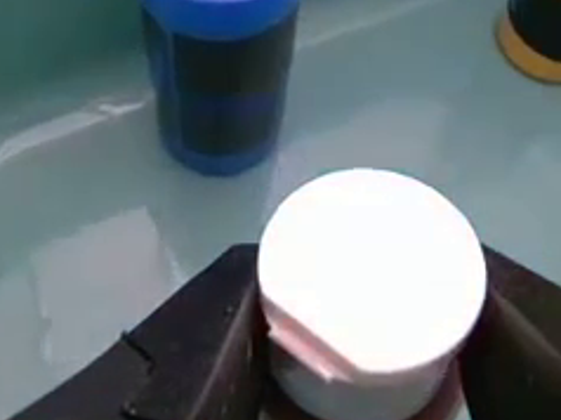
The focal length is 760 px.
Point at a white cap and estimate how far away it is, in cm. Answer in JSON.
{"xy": [368, 253], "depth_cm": 8.9}
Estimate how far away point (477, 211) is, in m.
0.205
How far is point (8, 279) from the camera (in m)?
0.182
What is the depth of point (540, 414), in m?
0.076
